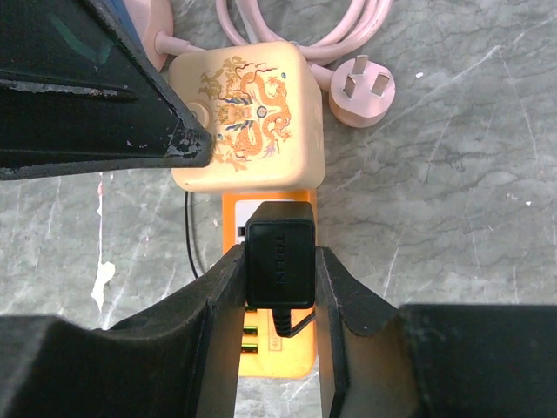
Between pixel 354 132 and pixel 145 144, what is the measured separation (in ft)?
0.447

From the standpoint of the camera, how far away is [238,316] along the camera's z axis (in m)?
0.116

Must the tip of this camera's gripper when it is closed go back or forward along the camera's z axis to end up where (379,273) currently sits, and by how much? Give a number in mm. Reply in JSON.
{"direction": "forward", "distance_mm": 72}

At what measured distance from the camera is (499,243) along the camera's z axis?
20.7 centimetres

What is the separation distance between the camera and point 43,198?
0.276 metres

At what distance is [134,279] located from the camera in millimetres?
258

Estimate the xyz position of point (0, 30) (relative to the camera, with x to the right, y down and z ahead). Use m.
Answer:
(-0.069, -0.044, 0.097)

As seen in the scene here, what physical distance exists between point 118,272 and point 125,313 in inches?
1.12

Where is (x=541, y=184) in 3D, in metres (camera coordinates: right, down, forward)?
(0.148, -0.014, 0.202)

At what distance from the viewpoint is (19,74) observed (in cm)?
10.1

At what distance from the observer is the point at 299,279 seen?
0.461 feet

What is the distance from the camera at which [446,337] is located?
3.2cm

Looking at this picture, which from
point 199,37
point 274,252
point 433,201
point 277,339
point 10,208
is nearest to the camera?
point 274,252

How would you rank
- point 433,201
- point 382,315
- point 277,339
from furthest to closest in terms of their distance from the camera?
point 433,201 → point 277,339 → point 382,315

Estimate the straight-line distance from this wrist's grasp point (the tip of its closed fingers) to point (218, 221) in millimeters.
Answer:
105

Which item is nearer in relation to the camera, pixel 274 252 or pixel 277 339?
pixel 274 252

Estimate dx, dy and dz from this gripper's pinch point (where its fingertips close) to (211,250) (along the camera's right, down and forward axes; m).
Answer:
(-0.045, 0.009, 0.097)

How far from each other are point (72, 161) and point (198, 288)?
0.178ft

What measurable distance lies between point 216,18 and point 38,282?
221mm

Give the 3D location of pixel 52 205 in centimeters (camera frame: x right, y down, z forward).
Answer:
(-15.9, -0.3, 27.4)

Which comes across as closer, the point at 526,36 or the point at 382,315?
the point at 382,315

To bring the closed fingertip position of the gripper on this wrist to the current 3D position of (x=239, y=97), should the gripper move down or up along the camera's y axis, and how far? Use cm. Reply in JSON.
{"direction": "up", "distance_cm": 6.1}

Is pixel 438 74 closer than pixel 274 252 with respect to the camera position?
No

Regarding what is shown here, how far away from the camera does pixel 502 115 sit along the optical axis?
0.682ft

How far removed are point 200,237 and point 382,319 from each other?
0.612 feet

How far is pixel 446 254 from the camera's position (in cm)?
21.3

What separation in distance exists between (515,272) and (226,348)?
183mm
